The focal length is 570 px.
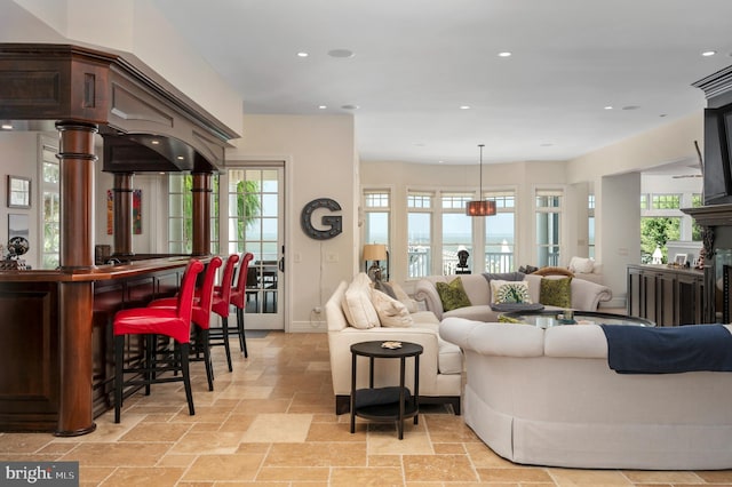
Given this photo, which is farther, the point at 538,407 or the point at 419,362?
the point at 419,362

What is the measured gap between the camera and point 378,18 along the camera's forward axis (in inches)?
162

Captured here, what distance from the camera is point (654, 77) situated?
5574mm

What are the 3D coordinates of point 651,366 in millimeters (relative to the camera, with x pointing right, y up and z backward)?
(1481, -638, -2953)

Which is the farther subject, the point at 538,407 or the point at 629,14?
the point at 629,14

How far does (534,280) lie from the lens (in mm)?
7465

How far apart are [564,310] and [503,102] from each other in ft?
8.25

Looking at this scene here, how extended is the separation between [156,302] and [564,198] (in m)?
8.86

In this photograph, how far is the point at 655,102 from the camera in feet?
21.7

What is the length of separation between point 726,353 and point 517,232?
8712mm

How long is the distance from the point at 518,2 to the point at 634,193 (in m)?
7.12

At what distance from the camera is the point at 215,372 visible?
17.5 feet

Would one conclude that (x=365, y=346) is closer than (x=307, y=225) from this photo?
Yes

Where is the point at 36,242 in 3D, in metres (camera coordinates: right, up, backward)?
(-4.03, 0.01, -6.95)

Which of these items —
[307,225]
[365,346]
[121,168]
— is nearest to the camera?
[365,346]

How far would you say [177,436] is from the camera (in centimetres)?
363

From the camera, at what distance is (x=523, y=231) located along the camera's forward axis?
1144cm

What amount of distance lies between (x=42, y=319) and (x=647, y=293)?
23.5 feet

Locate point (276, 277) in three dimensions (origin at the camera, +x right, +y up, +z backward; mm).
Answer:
(-1190, -447, -7543)

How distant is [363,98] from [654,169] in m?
5.38

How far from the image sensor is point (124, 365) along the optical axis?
14.4 feet

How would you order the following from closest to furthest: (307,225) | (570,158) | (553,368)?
1. (553,368)
2. (307,225)
3. (570,158)

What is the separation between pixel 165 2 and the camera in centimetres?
389
